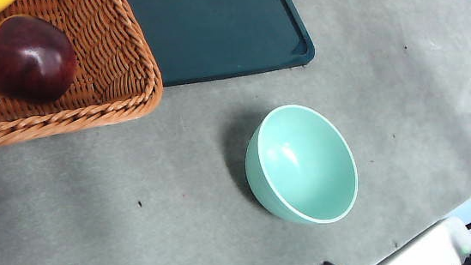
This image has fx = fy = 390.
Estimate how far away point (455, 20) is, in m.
0.777
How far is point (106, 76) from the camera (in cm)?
33.5
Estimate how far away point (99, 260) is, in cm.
30.5
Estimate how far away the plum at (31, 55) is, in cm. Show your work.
Real span ≈ 5.7 cm
Edges: (21, 99), (40, 19)
Span in pixels = √((40 − 21)² + (99 − 19)²) = 82 px
Distance = focal length × real span / span in pixels = 390 × 5.7 / 82 = 27.1 cm
